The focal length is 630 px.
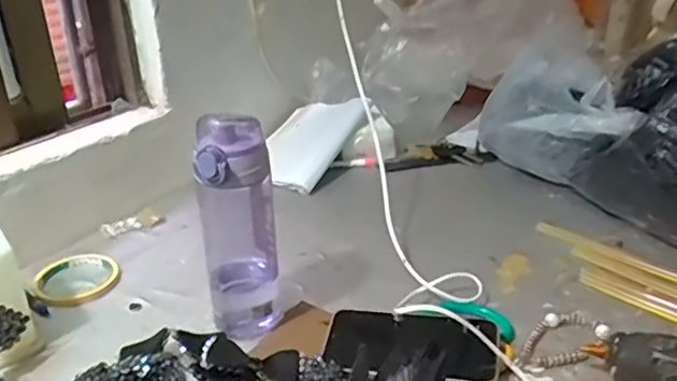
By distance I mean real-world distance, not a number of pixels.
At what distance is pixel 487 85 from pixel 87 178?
714 millimetres

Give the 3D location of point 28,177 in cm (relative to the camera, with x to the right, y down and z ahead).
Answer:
(-37.4, -1.6, 75.4)

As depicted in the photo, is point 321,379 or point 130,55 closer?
point 321,379

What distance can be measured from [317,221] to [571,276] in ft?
1.038

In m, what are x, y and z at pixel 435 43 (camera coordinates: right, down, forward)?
(0.162, -0.245, 1.044)

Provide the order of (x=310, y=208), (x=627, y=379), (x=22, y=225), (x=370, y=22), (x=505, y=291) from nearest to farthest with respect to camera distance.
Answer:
(x=627, y=379)
(x=505, y=291)
(x=22, y=225)
(x=310, y=208)
(x=370, y=22)

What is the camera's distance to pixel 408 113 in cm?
106.5

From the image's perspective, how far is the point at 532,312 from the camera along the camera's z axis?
0.670m

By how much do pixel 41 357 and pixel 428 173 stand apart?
0.563 m

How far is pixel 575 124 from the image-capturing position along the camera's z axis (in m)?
0.826

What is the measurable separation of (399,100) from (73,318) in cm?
63.6

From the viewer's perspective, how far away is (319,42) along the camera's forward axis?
1.044m

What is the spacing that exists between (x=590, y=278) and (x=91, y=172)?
616 millimetres

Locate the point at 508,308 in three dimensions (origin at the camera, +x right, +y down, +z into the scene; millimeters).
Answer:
(184, 127, 677)

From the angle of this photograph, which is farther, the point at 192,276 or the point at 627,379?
the point at 192,276

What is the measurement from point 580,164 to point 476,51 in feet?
0.974

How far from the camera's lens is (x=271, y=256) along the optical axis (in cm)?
63.8

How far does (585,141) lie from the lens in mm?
841

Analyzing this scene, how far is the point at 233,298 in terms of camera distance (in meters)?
0.610

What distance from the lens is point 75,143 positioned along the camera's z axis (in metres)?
0.780

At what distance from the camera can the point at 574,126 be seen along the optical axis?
827 millimetres

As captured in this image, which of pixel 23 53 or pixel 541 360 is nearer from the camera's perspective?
pixel 541 360

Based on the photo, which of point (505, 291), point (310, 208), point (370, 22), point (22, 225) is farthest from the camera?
point (370, 22)
